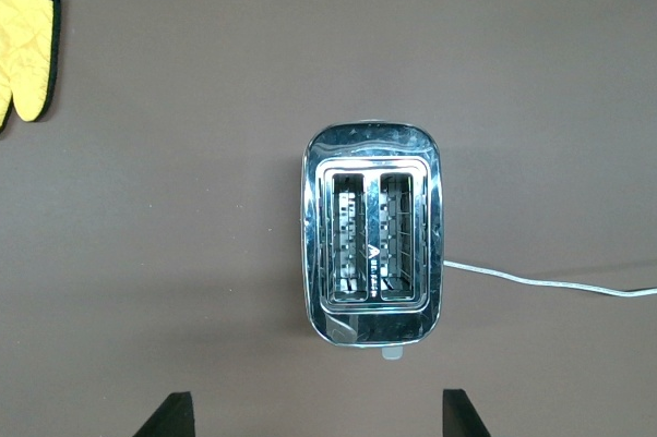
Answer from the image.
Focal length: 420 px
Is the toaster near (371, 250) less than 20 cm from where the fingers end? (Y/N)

N

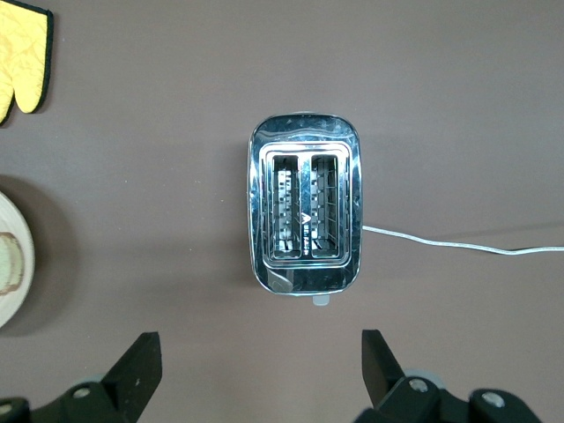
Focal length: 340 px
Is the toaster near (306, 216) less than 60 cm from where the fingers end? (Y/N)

Y

